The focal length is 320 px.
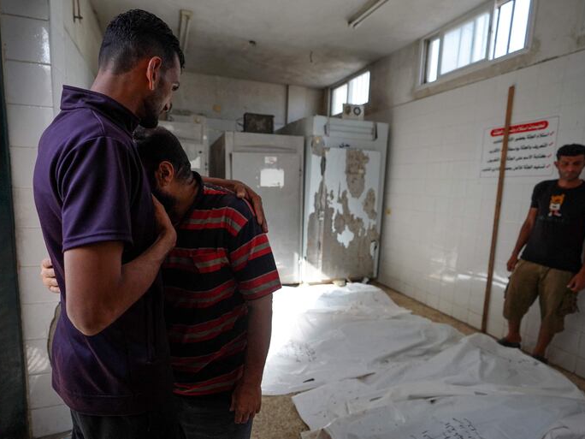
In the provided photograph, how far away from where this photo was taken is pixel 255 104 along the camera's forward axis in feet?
18.6

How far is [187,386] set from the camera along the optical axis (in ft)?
3.20

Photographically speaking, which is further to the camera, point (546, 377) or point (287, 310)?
point (287, 310)

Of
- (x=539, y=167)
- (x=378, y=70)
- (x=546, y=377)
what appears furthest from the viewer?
(x=378, y=70)

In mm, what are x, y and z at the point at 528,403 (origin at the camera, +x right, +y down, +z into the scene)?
(1049, 818, 1399)

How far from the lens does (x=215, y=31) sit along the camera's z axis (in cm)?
376

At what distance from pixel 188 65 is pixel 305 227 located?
10.3 feet

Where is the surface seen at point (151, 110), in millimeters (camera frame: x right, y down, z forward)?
(-340, -263, 795)

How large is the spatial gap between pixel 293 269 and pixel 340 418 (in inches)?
97.7

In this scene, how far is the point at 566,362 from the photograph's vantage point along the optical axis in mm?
2348

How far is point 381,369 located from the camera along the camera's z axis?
2.23 meters

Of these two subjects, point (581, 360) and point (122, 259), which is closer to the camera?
point (122, 259)

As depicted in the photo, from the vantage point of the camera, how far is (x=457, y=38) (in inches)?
130

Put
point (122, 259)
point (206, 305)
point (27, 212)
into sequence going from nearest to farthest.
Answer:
point (122, 259), point (206, 305), point (27, 212)

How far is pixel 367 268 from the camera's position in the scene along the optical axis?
4.20 meters

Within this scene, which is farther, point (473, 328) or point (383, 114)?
point (383, 114)

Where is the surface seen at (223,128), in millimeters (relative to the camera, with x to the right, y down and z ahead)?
(-1158, -1533, 5506)

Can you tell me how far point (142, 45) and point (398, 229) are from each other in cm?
374

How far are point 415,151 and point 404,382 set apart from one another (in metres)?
2.65

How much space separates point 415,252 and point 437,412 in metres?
2.49

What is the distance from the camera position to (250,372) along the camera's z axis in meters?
0.95

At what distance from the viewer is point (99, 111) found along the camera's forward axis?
2.20 feet

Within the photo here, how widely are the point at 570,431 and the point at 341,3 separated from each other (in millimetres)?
3417
